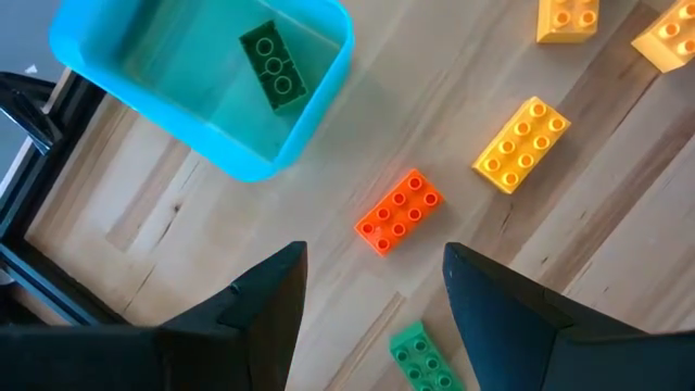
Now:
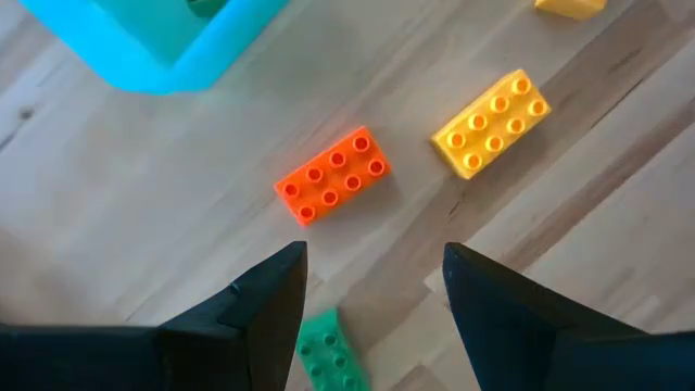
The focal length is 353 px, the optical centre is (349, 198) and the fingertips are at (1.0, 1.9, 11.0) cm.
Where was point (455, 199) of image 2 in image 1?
[505, 212]
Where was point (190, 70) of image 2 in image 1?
[284, 158]
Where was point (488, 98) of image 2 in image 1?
[511, 125]
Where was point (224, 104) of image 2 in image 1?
[306, 174]
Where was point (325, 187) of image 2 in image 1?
[393, 221]
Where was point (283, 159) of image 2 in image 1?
[357, 205]
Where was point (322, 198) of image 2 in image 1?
[392, 230]
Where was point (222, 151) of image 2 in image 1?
[310, 208]
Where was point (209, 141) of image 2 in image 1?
[299, 203]
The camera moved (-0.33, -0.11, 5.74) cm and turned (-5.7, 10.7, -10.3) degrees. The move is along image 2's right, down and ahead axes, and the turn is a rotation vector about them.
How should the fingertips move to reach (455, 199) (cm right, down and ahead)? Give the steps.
Match in image 1: (505, 212)
Lens distortion: small
Corrected for the turn = (505, 212) rotated by (5.7, -10.7, 10.3) degrees = (430, 197)
Shift in x = 430 - 455 = -25 px
Pixels from centre = 430 - 349 = 81 px
Depth = (focal length × move right - pixels from centre × move ahead) / shift = (353 × (-0.33) - 81 × 5.74) / (-25) = (-116.49 - 464.94) / (-25) = -581.43 / (-25) = 23.3 cm
Right of the camera = (x - centre x) × depth / focal length = (455 - 349) × 23.3 / 353 = 7.0 cm
Down from the camera = (y - centre y) × depth / focal length = (199 - 198) × 23.3 / 353 = 0.1 cm
From the fingertips = (right, down, depth) - fingertips = (7.0, 0.1, 23.3) - (1.0, 1.9, 11.0) = (6.0, -1.8, 12.3) cm
Between the fingers? no
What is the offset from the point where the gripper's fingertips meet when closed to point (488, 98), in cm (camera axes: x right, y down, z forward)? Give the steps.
Match in image 1: (511, 125)
Lens distortion: small
Corrected for the turn = (511, 125) rotated by (5.7, -10.7, 10.3) degrees = (452, 117)
Shift in x = 452 - 488 = -36 px
Pixels from centre = 452 - 349 = 103 px
Depth = (focal length × move right - pixels from centre × move ahead) / shift = (353 × (-0.33) - 103 × 5.74) / (-36) = (-116.49 - 591.22) / (-36) = -707.71 / (-36) = 19.7 cm
Right of the camera = (x - centre x) × depth / focal length = (488 - 349) × 19.7 / 353 = 7.8 cm
Down from the camera = (y - centre y) × depth / focal length = (98 - 198) × 19.7 / 353 = -5.6 cm
From the fingertips = (right, down, depth) - fingertips = (7.8, -5.6, 19.7) - (1.0, 1.9, 11.0) = (6.8, -7.5, 8.7) cm
Between the fingers? no
